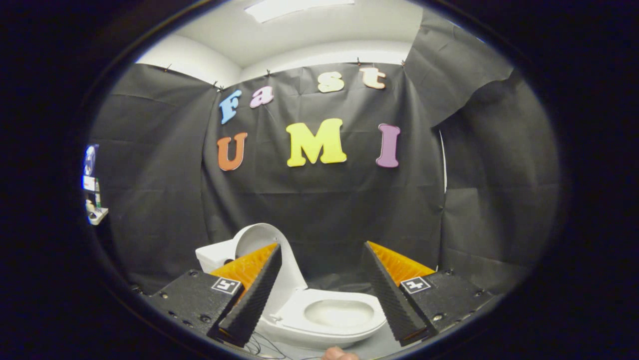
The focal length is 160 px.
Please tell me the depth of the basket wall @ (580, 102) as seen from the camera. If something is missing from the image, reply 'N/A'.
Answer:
N/A
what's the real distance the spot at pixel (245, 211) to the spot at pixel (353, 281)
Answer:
~103.2 cm.
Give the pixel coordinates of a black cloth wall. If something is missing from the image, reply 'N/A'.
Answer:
(319, 200)
